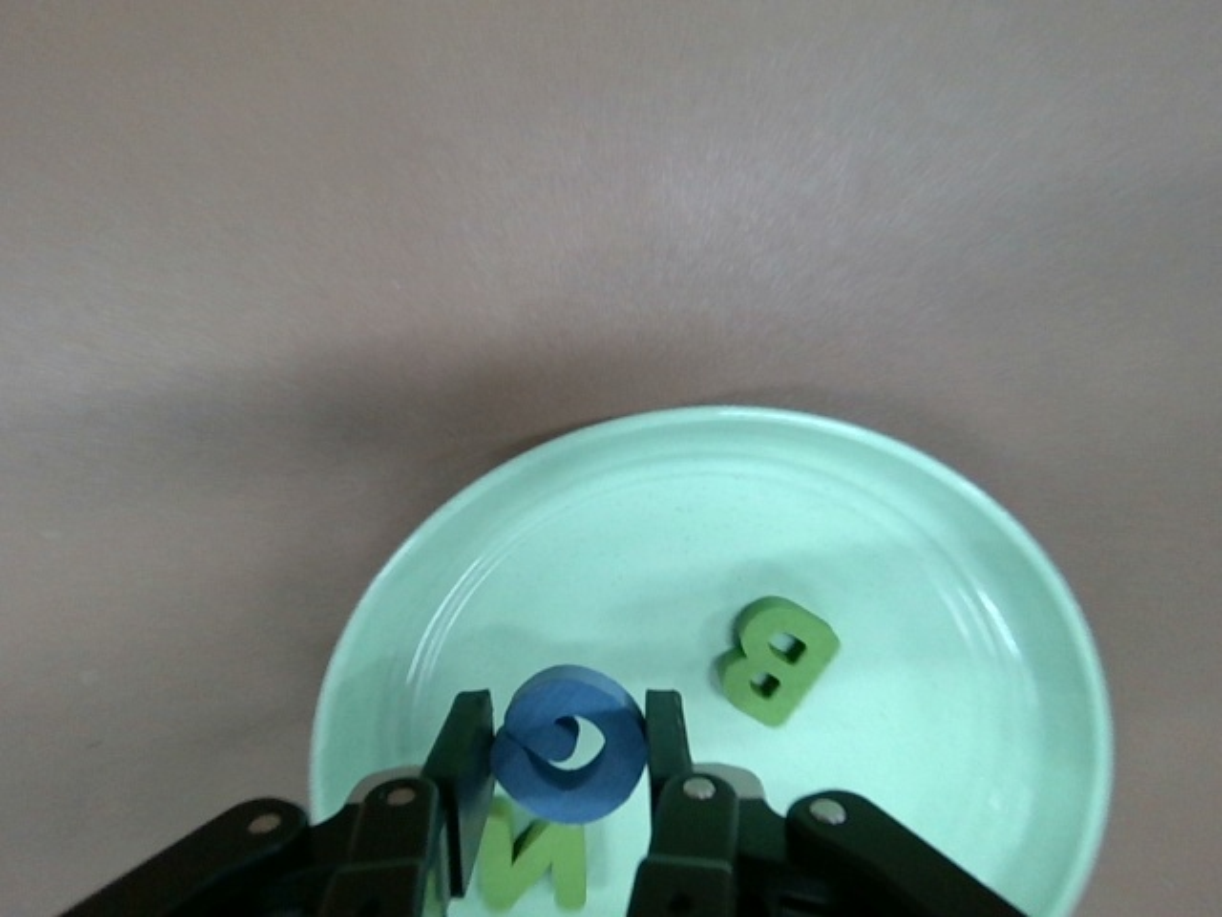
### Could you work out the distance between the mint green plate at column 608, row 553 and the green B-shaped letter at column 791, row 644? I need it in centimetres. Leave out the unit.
5.5

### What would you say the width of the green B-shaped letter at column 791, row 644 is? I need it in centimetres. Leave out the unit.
2.4

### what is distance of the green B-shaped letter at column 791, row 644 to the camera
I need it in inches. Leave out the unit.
7.7

